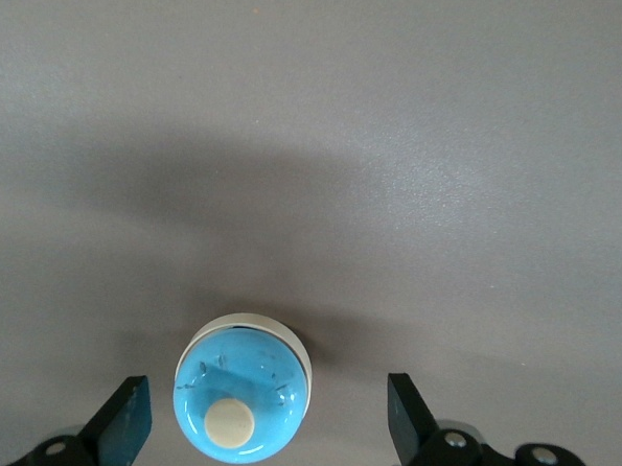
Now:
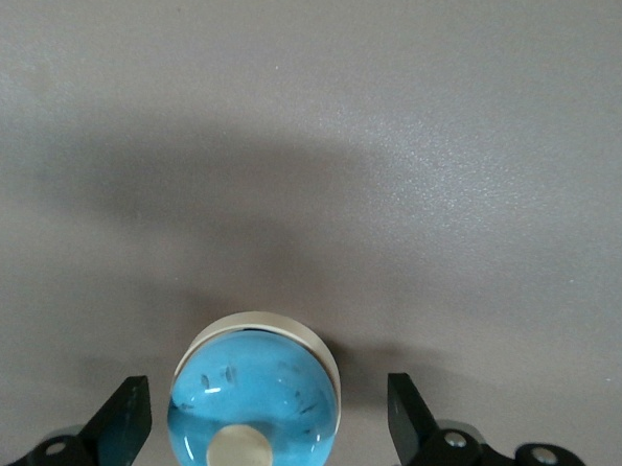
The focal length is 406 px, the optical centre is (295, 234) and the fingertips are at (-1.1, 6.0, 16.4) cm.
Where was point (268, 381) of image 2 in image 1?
[251, 366]
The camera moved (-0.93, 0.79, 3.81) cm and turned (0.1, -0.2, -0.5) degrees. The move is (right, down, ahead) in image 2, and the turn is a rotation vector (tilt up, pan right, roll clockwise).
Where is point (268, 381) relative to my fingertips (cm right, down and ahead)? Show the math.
Same point in image 1: (251, 366)
Lens distortion: small
Without the rotation = (251, 366) rotated by (-0.1, 0.2, 0.5) degrees = (251, 366)
Parallax in x = 251 - 268 = -17 px
Pixels from centre = 251 - 295 = -44 px
Depth = (focal length × move right - pixels from centre × move ahead) / parallax = (406 × (-0.93) - (-44) × 3.81) / (-17) = (-377.58 - (-167.64)) / (-17) = -209.94 / (-17) = 12.3 cm
Right of the camera = (x - centre x) × depth / focal length = (268 - 295) × 12.3 / 406 = -0.8 cm
Down from the camera = (y - centre y) × depth / focal length = (381 - 234) × 12.3 / 406 = 4.5 cm
Offset = (right, down, depth) - fingertips = (-0.8, 4.5, 12.3) - (-1.1, 6.0, 16.4) = (0.3, -1.5, -4.1) cm
If I closed now, would that point be between the fingertips? no
